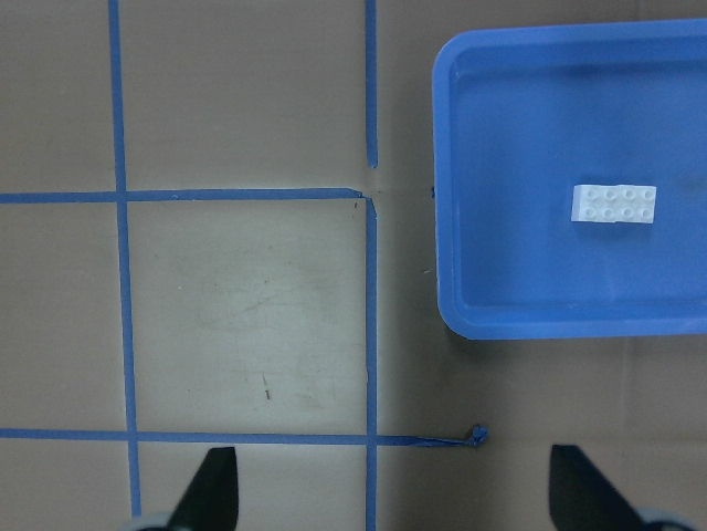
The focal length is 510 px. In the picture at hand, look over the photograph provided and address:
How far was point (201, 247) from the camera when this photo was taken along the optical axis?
493 millimetres

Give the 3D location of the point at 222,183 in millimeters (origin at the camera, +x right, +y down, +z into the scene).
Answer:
(-127, -80, 486)

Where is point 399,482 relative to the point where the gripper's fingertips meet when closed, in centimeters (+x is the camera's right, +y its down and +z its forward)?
(3.0, 15.4, 34.4)

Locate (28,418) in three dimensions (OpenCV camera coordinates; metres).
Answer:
(-0.335, 0.154, 0.520)

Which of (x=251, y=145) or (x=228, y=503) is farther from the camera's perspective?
(x=251, y=145)

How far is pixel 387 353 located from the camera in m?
0.49

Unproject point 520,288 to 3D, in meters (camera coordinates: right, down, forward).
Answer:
(0.153, 0.019, 0.477)

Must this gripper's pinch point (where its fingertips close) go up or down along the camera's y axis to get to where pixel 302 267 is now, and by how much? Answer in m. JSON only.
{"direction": "up", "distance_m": 0.058}

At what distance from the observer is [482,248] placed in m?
0.48

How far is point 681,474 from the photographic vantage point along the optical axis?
0.49 meters

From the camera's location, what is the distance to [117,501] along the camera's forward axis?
52.3 cm

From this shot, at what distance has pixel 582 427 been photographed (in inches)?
19.19

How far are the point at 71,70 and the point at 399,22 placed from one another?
12.27 inches

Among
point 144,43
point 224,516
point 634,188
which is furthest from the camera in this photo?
point 144,43

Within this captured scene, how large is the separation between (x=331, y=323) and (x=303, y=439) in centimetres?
12.0

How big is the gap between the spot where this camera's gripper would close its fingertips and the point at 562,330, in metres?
0.33

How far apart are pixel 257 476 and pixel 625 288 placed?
15.61 inches

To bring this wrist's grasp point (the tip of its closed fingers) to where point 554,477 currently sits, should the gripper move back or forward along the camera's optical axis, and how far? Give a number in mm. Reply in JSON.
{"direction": "back", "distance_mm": 18}

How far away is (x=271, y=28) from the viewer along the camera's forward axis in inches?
18.51

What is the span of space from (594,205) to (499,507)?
301 mm

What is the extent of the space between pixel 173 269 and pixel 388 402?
24.4 cm

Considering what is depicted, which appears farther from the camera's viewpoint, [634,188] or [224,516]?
[634,188]

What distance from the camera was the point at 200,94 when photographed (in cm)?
47.9

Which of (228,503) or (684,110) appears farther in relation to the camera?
(684,110)

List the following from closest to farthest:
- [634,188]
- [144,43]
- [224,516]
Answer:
[224,516] → [634,188] → [144,43]

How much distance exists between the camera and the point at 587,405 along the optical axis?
0.48 meters

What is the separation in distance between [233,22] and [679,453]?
581mm
